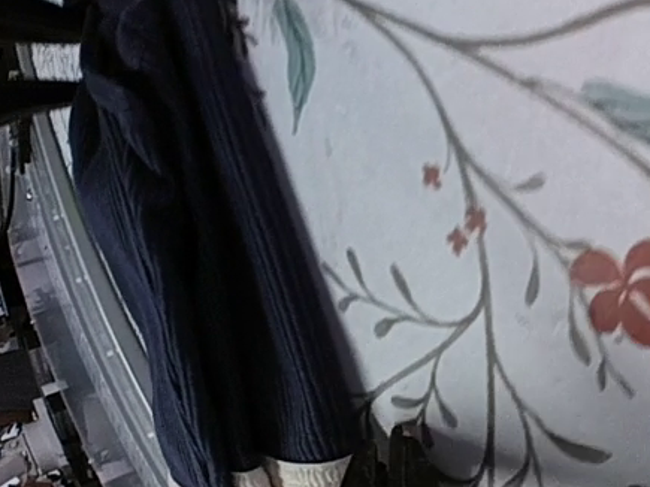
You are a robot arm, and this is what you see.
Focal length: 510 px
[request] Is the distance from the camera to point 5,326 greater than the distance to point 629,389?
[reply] yes
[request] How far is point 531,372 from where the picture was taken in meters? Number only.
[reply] 0.070
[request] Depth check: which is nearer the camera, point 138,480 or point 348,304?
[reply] point 348,304
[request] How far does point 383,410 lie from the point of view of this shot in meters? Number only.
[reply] 0.099
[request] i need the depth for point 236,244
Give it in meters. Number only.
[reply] 0.110
